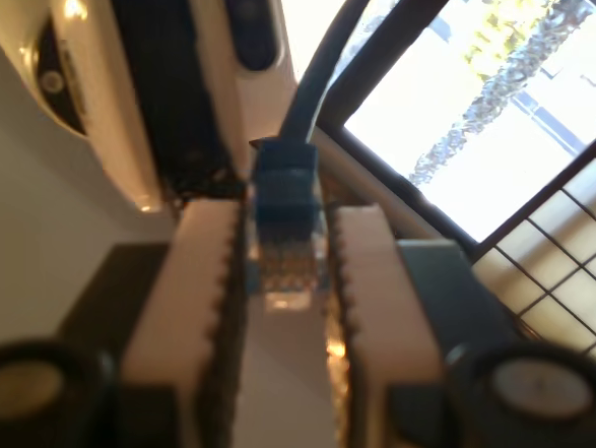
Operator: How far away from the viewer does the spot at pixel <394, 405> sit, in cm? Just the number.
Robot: 7.2
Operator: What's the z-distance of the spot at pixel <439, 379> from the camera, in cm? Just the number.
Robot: 7.5
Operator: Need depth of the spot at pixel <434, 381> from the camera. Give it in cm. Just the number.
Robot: 7.5
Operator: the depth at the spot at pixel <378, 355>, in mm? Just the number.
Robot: 80
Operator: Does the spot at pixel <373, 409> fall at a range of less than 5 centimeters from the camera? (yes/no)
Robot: No
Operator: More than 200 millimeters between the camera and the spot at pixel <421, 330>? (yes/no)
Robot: No
